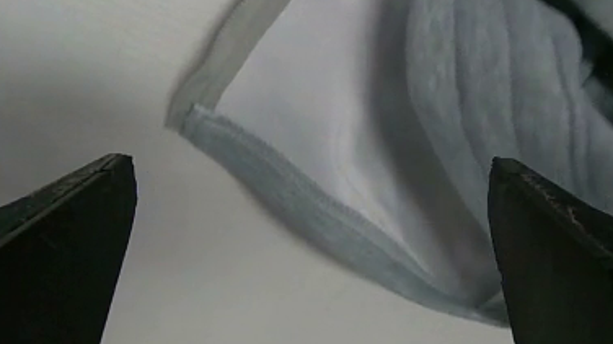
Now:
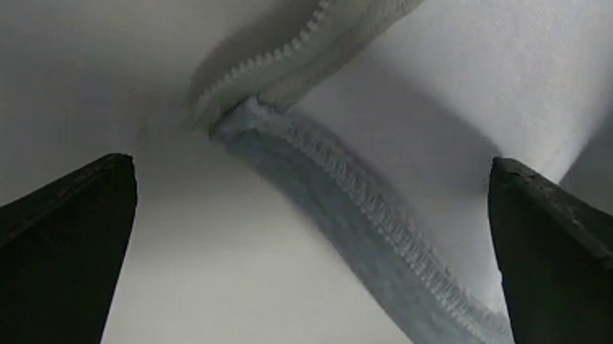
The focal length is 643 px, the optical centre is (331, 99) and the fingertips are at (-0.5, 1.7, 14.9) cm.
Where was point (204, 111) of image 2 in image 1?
[175, 116]
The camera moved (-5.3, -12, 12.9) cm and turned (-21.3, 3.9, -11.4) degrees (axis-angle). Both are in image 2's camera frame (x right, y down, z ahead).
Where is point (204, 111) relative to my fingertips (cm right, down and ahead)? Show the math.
Same point in image 1: (175, 116)
Lens distortion: small
Without the rotation = (175, 116) rotated by (21.3, -3.9, 11.4) degrees = (139, -173)
Shift in y = -173 - 111 = -284 px
Pixels from centre = -173 - 99 = -272 px
Depth = (focal length · move down - pixels from centre · move ahead) / shift = (643 · (-12) - (-272) · 12.9) / (-284) = (-7716 - (-3508.8)) / (-284) = -4207.2 / (-284) = 14.8 cm
Right of the camera = (x - centre x) · depth / focal length = (204 - 331) · 14.8 / 643 = -2.9 cm
Down from the camera = (y - centre y) · depth / focal length = (111 - 99) · 14.8 / 643 = 0.3 cm
From the fingertips = (right, down, depth) - fingertips = (-2.9, 0.3, 14.8) - (-0.5, 1.7, 14.9) = (-2.4, -1.4, -0.1) cm
If I closed now, would that point be between the fingertips? maybe
